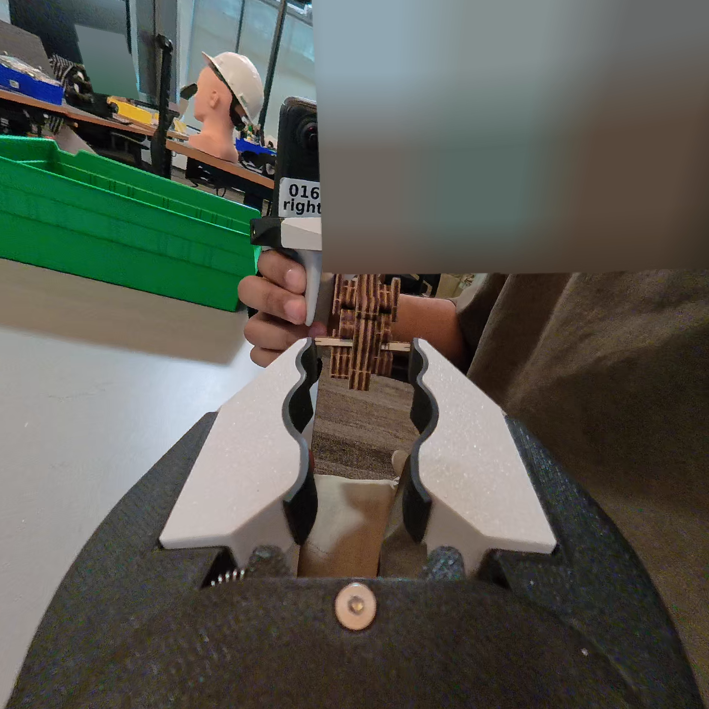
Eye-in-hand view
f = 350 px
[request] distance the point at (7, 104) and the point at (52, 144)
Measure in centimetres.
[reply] 247.3 cm
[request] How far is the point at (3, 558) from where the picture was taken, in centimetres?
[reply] 15.2 cm
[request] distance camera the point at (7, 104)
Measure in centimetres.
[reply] 206.7 cm
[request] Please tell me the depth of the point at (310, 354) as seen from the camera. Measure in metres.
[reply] 0.121 m
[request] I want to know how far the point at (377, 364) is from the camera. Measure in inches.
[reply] 5.9 in
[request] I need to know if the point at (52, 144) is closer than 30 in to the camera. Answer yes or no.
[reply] Yes
